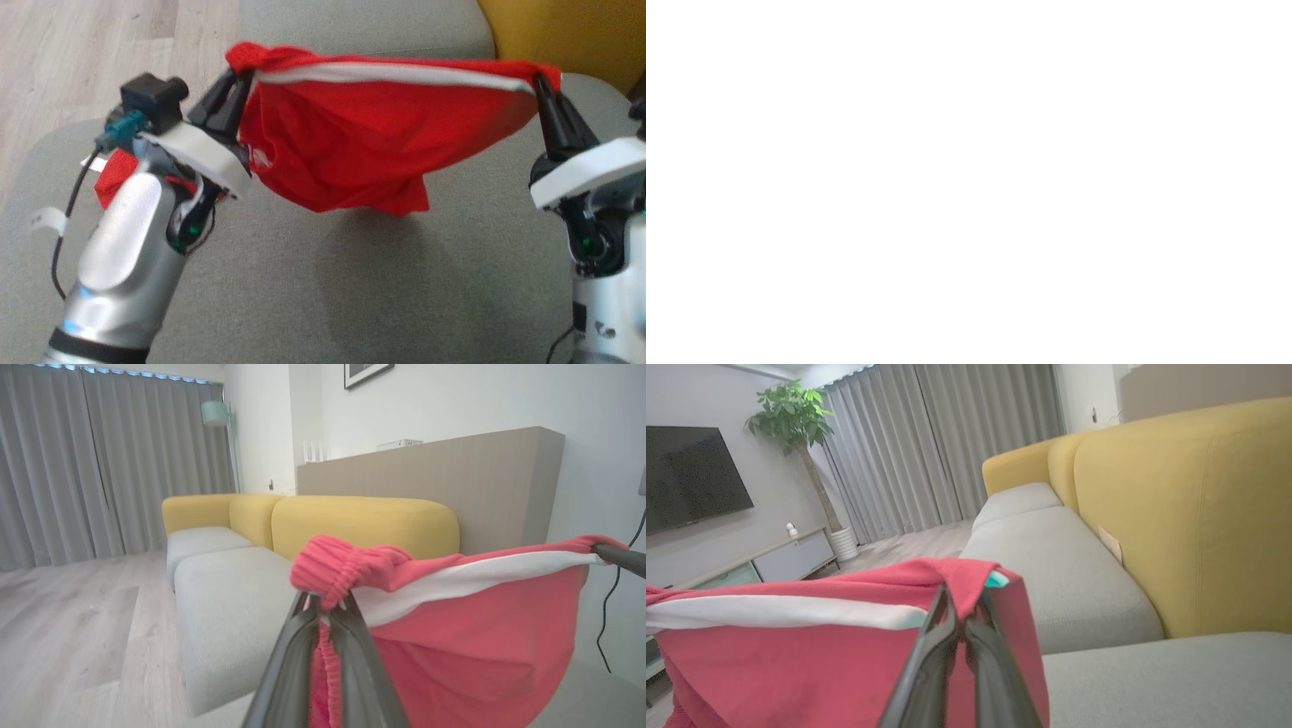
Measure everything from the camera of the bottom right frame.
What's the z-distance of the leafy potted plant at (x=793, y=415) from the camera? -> The depth is 294.7 centimetres.
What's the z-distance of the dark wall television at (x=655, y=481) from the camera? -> The depth is 185.3 centimetres.
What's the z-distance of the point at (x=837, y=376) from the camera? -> The depth is 362.8 centimetres.
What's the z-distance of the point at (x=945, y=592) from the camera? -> The depth is 9.4 centimetres.
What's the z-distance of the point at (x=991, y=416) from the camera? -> The depth is 352.6 centimetres.
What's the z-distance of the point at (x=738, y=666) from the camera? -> The depth is 14.9 centimetres.
